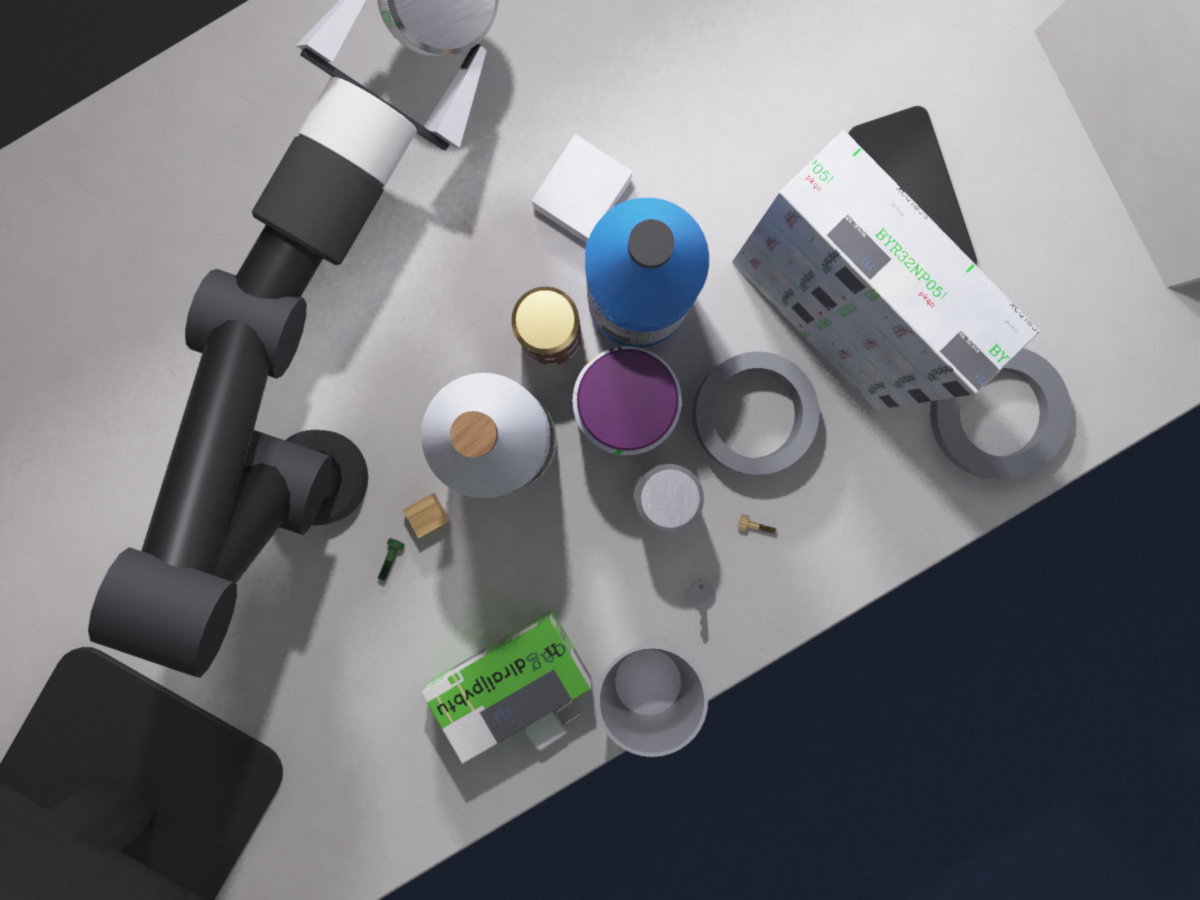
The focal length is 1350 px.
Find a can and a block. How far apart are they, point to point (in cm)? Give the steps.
Can: pixel (668, 497), depth ≈ 104.8 cm
Block: pixel (581, 188), depth ≈ 114.7 cm
Difference across the image ≈ 26.8 cm
Depth difference = 114.7 − 104.8 = 9.9 cm
Distance = √(difference across the image² + depth difference²) = √(26.8² + 9.9²) = 28.6 cm
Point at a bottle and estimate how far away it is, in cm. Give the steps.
Pixel: (487, 436)
Edge pixels: (440, 391), (531, 482)
Apparent size = √((531 − 440)² + (482 − 391)²) = 129 px
True size ≈ 9.0 cm
Depth = focal length × true size / apparent size = 1350 × 9.0 / 129 = 94.2 cm
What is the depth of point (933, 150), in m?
1.174
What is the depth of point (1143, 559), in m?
2.075
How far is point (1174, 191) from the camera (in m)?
1.086
